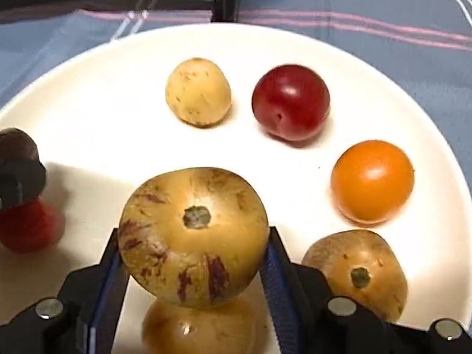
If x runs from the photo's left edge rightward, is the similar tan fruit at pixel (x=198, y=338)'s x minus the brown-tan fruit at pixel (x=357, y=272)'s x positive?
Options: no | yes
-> no
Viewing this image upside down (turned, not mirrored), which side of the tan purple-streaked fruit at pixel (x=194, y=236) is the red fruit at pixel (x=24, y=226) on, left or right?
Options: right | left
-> right
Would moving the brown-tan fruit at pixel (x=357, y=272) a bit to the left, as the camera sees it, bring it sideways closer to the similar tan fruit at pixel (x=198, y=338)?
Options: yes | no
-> yes
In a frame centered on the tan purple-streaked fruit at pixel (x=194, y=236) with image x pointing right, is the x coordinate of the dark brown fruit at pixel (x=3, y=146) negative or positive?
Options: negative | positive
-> negative
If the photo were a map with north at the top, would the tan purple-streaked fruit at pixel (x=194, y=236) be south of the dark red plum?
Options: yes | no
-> yes
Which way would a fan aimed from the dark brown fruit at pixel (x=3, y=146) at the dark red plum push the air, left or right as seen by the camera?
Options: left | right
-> right
